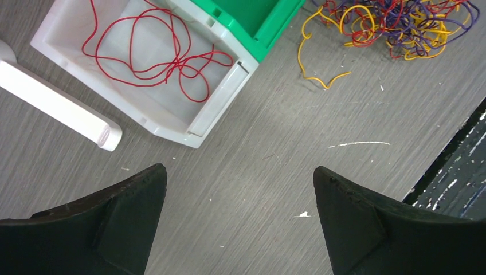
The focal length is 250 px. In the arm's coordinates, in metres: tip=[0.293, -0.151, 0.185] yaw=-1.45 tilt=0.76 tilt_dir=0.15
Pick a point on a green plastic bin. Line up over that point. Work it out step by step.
Green plastic bin: pixel (255, 19)
Going straight down, the gripper lands at: (243, 137)
Error right in the image ≈ 0.014 m
Error up in the image ≈ 0.142 m
Image right, in the arm's axes = (cos(yaw), sin(yaw)) = (cos(-1.45), sin(-1.45)) = (0.121, -0.993)
Image up, in the arm's axes = (-sin(yaw), cos(yaw)) = (0.993, 0.121)
Move = error right · image right + error up · image up = 0.014 · (0.121, -0.993) + 0.142 · (0.993, 0.121) = (0.143, 0.003) m
Goal = tip + move = (0.293, -0.151) + (0.143, 0.003) = (0.436, -0.148) m
Distance to move = √(0.143² + 0.003²) = 0.143 m
Lined up already (within 0.02 m)? 0.143 ≥ 0.02, so no
